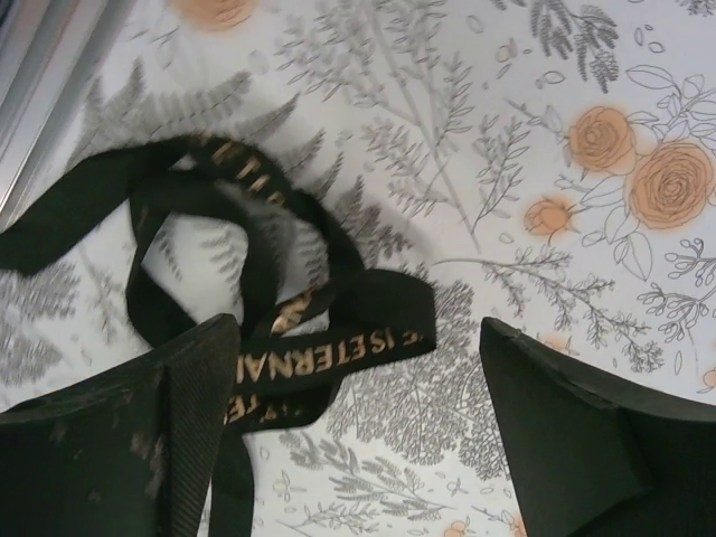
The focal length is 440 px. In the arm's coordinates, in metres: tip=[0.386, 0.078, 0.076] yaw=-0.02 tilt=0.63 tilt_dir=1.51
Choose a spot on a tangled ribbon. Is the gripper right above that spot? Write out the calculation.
Tangled ribbon: at (369, 335)
Going straight down, the gripper lands at: (355, 293)
Error right in the picture ≈ 0.007 m
Error up in the picture ≈ -0.026 m
Picture right, in the arm's axes = (cos(yaw), sin(yaw)) = (cos(-0.02), sin(-0.02)) = (1.000, -0.020)
Picture up, in the arm's axes = (-sin(yaw), cos(yaw)) = (0.020, 1.000)
Move = error right × picture right + error up × picture up = 0.007 × (1.000, -0.020) + (-0.026) × (0.020, 1.000) = (0.006, -0.026) m
New position = tip + move = (0.386, 0.078) + (0.006, -0.026) = (0.392, 0.052) m
Length of the move = √(0.006² + (-0.026)²) = 0.027 m
Lined up (within 0.02 m)? 0.027 ≥ 0.02, so no
